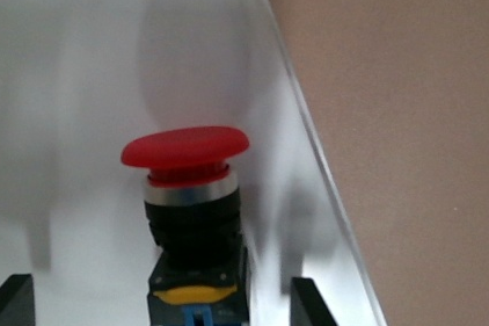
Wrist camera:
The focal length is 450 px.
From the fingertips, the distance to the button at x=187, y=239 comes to 4 centimeters.
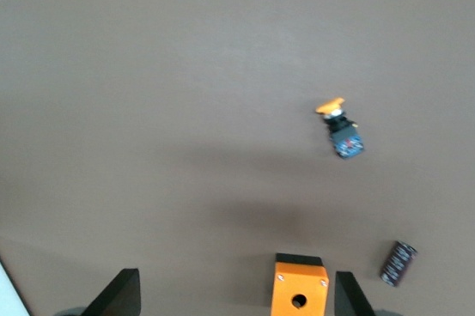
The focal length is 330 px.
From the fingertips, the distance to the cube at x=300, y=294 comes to 33 centimeters.
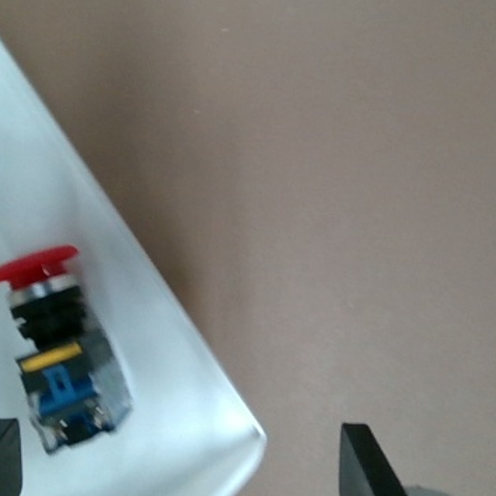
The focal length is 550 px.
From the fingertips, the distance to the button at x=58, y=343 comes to 8 centimeters.
